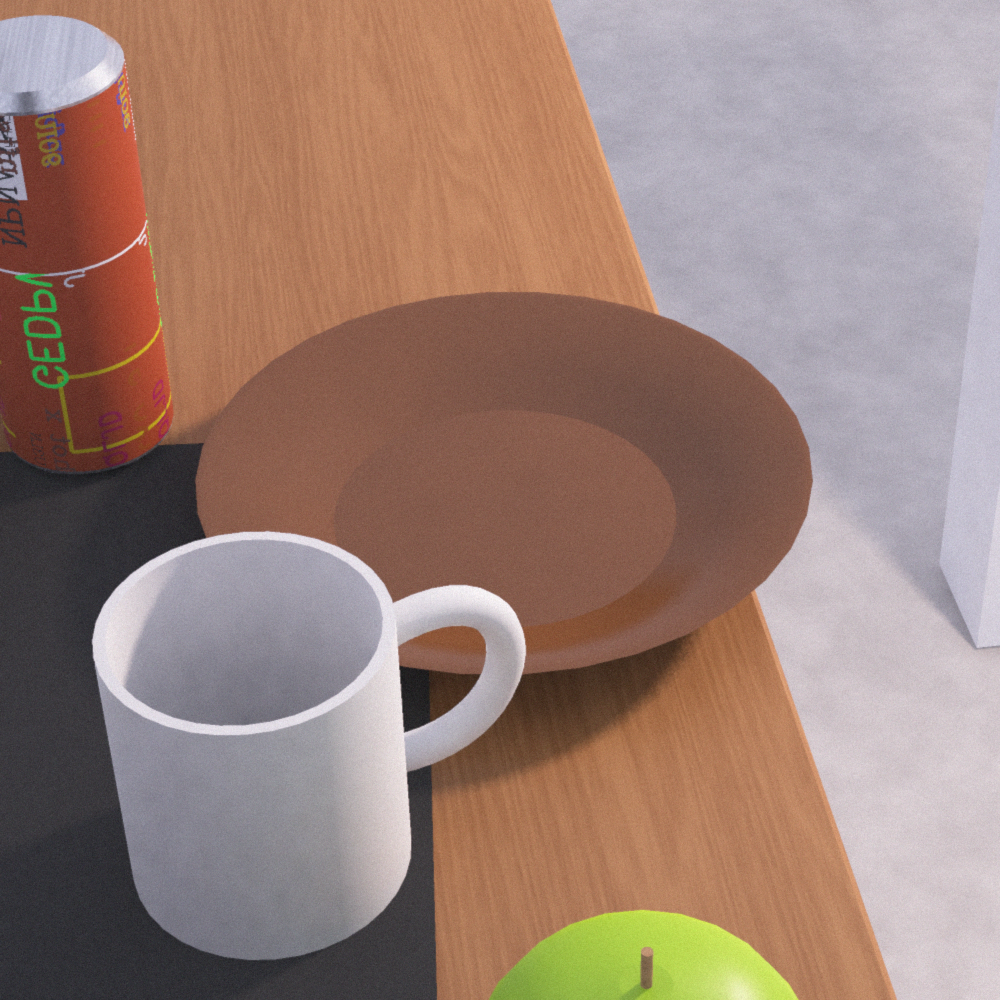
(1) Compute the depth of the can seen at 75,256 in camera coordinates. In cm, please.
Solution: Roughly 67.6 centimeters.
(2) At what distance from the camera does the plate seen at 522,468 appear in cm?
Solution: It's roughly 72.0 centimeters from the lens.
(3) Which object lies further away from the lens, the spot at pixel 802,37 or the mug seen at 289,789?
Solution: The spot at pixel 802,37, by depth.
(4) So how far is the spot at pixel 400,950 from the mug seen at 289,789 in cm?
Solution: It's about 6.2 centimeters.
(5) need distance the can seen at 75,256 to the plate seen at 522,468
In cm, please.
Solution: Approximately 14.9 centimeters.
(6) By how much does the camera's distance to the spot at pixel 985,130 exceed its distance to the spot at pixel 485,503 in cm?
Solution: About 193.7 centimeters further away.
